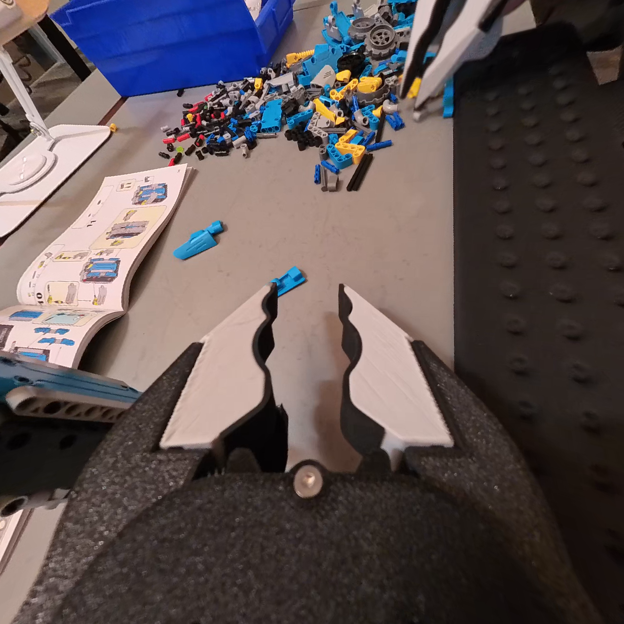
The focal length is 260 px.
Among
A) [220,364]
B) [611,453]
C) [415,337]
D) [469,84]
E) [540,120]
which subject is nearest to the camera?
[220,364]

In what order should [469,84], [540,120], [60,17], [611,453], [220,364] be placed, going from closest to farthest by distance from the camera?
1. [220,364]
2. [611,453]
3. [540,120]
4. [469,84]
5. [60,17]

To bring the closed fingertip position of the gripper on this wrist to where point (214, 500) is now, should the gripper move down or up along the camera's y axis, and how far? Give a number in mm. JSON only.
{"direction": "down", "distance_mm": 49}

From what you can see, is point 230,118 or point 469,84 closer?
point 469,84

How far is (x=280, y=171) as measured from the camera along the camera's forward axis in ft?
0.893

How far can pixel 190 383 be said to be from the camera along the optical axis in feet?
0.252

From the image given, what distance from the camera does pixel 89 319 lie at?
0.685ft

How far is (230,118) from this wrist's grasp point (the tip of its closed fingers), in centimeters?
31.1

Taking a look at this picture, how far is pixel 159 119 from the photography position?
38.0 cm

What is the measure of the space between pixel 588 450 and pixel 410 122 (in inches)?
11.49

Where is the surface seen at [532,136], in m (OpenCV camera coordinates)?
(0.165, -0.130, 0.195)

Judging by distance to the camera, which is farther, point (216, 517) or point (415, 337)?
point (415, 337)

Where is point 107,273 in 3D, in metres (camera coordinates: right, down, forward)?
(-0.183, -0.034, 0.234)

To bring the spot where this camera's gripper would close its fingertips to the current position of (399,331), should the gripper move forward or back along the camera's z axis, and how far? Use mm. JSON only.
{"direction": "back", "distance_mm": 54}

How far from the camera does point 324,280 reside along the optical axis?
0.662 feet

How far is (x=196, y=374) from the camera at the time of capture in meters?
0.080

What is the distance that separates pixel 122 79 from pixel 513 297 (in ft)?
2.004

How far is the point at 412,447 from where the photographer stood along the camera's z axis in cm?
6.2

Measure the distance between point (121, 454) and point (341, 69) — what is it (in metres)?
0.412

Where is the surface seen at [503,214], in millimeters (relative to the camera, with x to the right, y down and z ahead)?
(126, -65, 173)

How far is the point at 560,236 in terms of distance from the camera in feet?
0.513

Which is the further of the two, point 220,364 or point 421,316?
point 421,316

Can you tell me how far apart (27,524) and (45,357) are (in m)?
0.108

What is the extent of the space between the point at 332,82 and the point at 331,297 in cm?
28.4

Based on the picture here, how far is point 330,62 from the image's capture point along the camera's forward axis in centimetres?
32.3

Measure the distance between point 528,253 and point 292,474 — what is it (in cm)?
18.1

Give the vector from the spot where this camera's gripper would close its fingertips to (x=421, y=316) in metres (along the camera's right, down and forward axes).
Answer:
(0.072, 0.017, 0.021)
